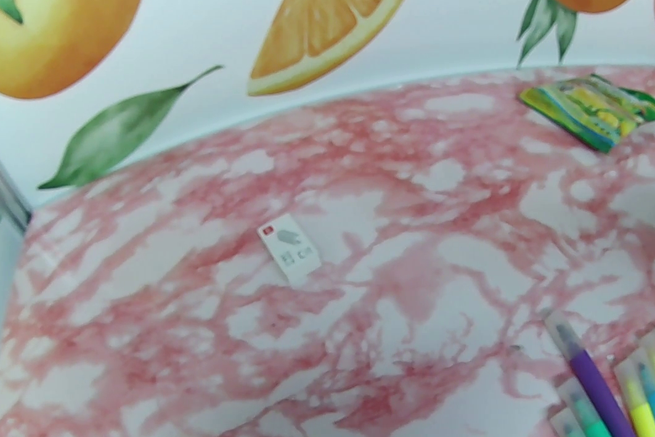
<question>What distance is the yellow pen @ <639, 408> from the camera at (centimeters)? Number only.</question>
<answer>22.1</answer>
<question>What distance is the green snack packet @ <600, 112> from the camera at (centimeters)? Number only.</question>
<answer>38.0</answer>
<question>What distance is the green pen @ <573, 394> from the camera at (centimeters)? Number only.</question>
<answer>23.8</answer>
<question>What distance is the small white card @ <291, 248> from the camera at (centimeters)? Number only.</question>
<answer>31.6</answer>
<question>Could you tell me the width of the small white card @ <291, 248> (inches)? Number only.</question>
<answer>1.2</answer>
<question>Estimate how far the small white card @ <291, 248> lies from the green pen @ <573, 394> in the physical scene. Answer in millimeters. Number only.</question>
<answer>228</answer>
